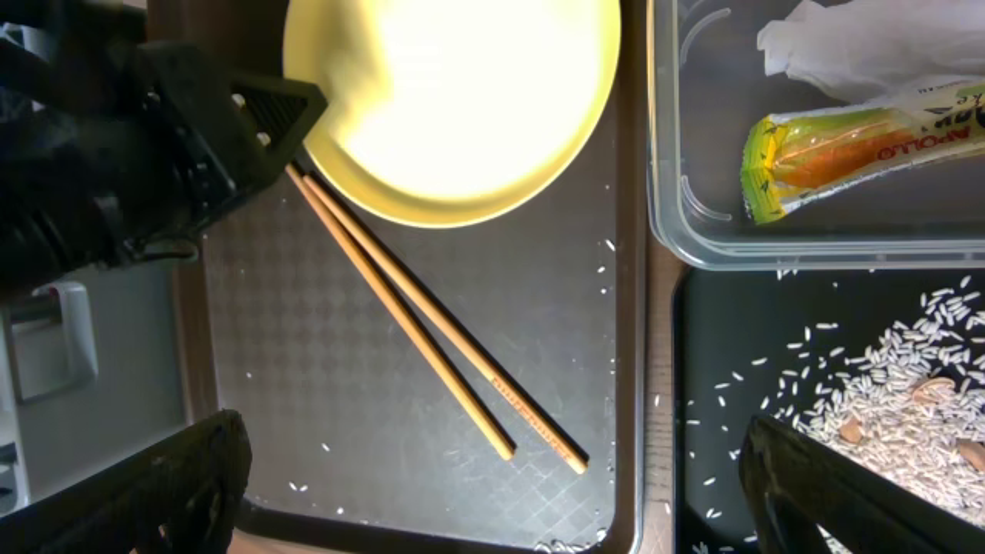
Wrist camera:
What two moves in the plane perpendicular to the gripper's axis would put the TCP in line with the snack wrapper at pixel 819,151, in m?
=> Go 0.145m right and 0.030m up.
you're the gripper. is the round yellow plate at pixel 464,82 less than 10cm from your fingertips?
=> No.
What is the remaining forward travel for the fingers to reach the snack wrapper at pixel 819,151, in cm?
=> Something like 15.0cm.
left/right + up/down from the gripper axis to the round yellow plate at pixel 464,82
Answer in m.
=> Shift 0.015m left and 0.054m up.
